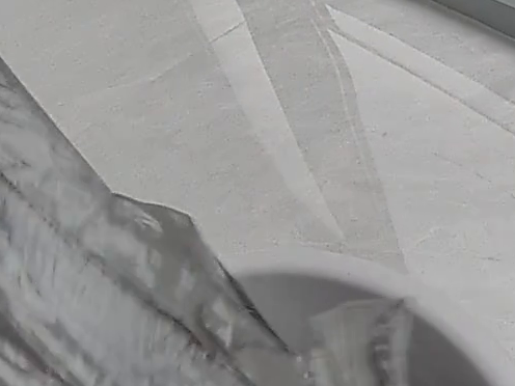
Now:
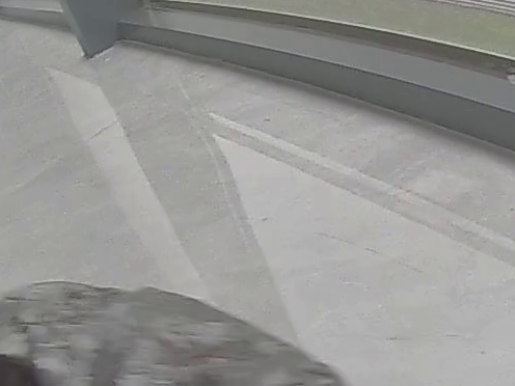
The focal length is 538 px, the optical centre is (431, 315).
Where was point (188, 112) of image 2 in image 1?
[315, 18]
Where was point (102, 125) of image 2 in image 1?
[231, 23]
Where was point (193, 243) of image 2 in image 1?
[318, 149]
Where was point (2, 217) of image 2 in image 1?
[136, 107]
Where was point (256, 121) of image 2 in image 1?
[381, 34]
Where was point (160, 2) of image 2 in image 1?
out of view
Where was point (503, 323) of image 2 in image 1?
out of view
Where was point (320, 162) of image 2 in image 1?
[439, 82]
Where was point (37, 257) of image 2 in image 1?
[172, 149]
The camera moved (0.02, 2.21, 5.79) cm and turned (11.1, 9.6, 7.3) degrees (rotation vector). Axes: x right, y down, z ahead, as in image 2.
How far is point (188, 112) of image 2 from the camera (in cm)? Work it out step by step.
Same point in image 1: (315, 18)
Lens distortion: too large to triangulate
Depth by eye ≈ 68.0 cm
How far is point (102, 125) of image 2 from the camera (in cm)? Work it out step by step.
Same point in image 1: (231, 23)
Lens distortion: too large to triangulate
Depth by eye ≈ 70.5 cm
